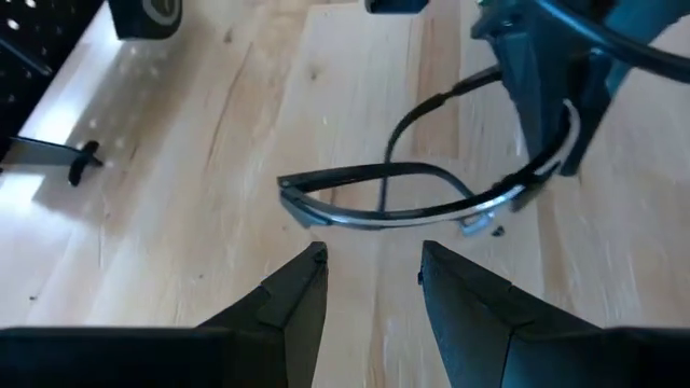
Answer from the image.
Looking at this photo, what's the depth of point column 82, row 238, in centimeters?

24.1 cm

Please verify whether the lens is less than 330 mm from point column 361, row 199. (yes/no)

yes

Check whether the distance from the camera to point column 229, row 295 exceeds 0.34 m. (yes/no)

no

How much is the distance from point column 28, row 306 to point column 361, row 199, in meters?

0.226 m

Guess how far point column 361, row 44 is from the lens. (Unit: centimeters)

28.4 cm

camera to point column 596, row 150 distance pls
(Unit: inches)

8.3 in

